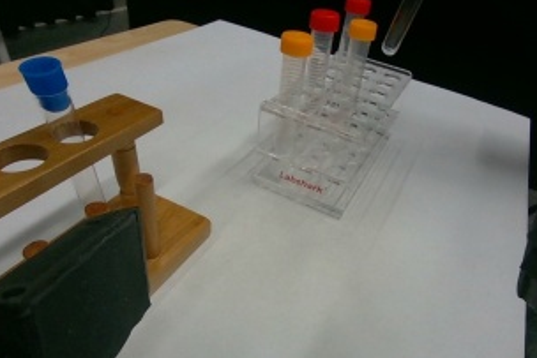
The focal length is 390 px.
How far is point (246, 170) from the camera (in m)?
0.333
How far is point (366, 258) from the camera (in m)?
0.274
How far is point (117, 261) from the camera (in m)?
0.075
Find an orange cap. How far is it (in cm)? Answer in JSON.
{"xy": [295, 37], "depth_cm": 24.6}
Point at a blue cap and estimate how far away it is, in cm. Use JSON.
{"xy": [43, 73], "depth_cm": 16.1}
